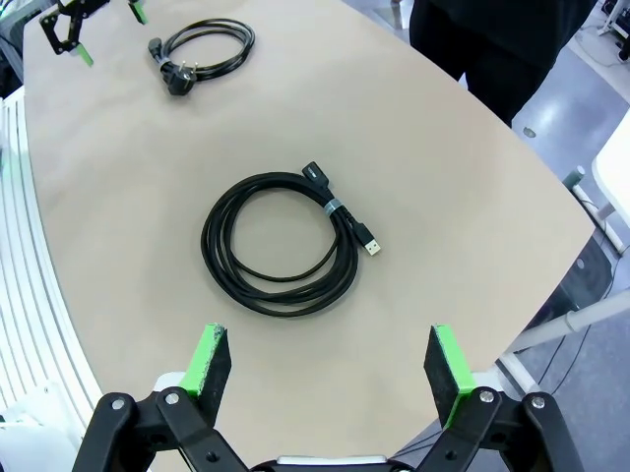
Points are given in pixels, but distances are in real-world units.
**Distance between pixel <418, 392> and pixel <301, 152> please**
28.9 cm.

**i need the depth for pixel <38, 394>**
27.2 cm.

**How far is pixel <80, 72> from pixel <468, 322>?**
69.6 cm.

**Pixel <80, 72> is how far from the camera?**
47.2 cm.

